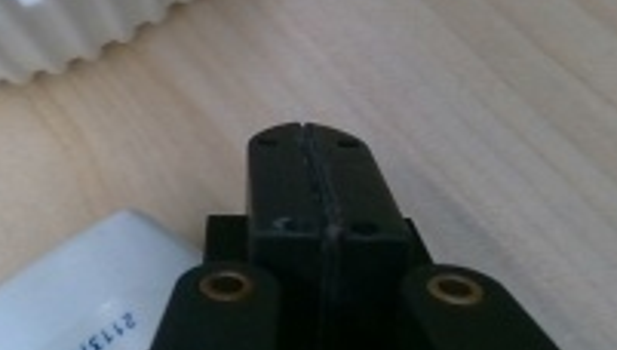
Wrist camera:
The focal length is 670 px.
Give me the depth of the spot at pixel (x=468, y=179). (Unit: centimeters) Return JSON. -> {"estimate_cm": 13.5}
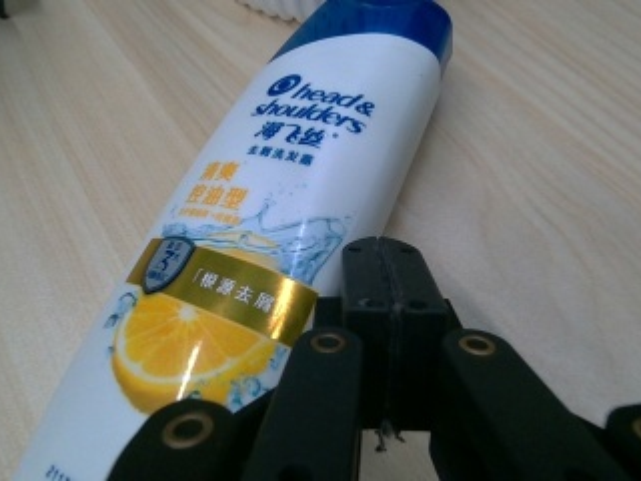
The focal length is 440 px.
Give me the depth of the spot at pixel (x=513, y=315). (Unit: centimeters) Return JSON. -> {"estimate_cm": 12.1}
